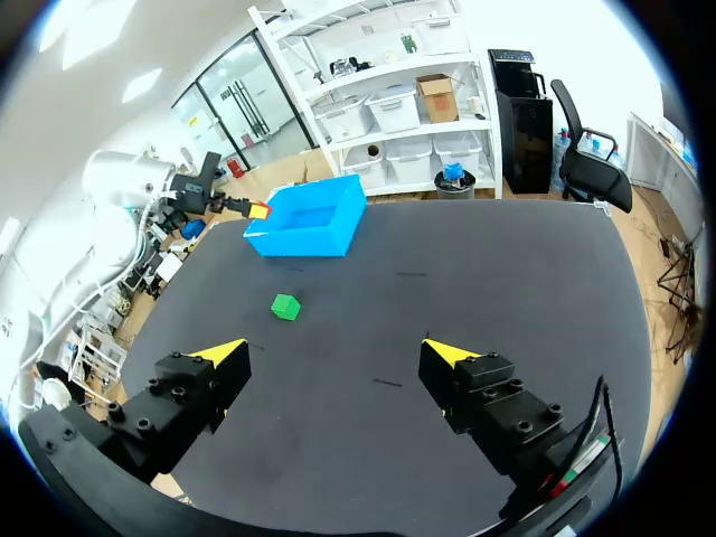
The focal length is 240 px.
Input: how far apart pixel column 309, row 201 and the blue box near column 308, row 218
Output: 4.2 centimetres.
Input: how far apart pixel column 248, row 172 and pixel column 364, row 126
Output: 326.5 centimetres.
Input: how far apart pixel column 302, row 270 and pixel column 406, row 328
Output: 22.9 centimetres.
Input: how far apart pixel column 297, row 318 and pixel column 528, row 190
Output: 171.1 centimetres.
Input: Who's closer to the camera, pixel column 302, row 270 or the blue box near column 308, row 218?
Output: Pixel column 302, row 270.
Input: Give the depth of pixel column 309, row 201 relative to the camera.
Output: 55.4 centimetres.
